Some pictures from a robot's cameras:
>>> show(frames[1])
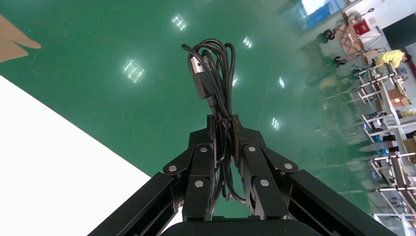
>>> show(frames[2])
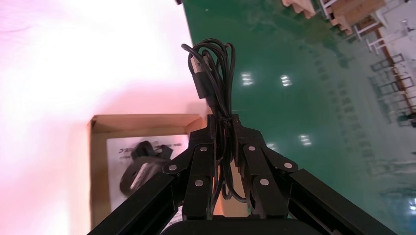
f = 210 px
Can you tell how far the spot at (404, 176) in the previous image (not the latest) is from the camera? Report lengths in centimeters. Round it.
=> 223 centimetres
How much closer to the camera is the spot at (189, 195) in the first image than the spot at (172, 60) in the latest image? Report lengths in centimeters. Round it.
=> 40 centimetres
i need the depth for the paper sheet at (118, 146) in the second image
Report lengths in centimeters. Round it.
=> 35 centimetres
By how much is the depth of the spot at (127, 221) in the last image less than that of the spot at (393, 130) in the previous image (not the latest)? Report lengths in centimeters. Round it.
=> 251 centimetres
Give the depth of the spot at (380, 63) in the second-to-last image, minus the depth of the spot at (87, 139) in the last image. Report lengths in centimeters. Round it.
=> 260 centimetres
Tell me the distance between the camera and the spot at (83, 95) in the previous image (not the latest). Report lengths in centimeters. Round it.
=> 43 centimetres
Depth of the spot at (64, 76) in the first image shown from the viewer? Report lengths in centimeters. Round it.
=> 42 centimetres
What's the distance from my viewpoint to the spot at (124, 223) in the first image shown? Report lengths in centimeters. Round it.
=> 7 centimetres
